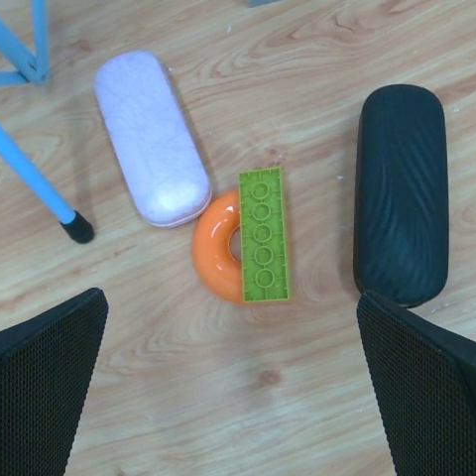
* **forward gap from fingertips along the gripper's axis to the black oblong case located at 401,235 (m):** 0.10
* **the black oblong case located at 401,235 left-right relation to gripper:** right
